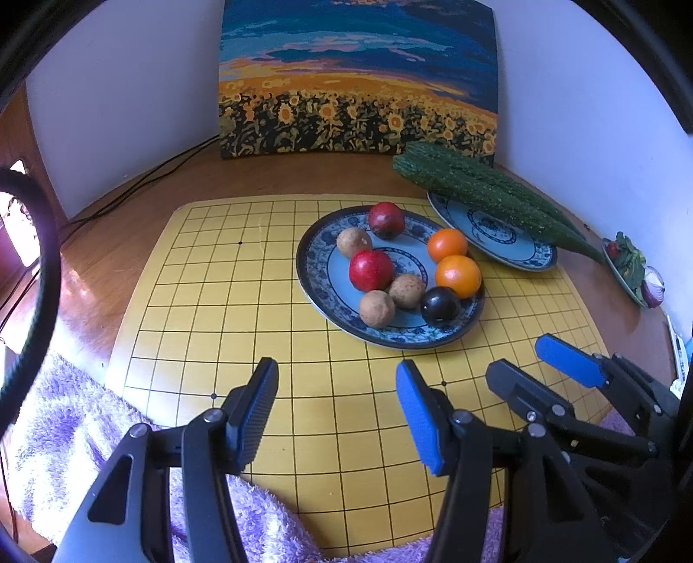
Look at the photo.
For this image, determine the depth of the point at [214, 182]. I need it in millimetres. roughly 297 mm
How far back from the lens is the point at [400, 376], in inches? roughly 4.2 in
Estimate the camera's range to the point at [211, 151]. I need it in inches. roughly 14.5 in
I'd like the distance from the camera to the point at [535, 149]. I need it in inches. roughly 14.5 in
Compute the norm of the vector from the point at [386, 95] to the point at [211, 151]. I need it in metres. roughly 0.302 m
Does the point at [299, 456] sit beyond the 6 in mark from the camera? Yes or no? no
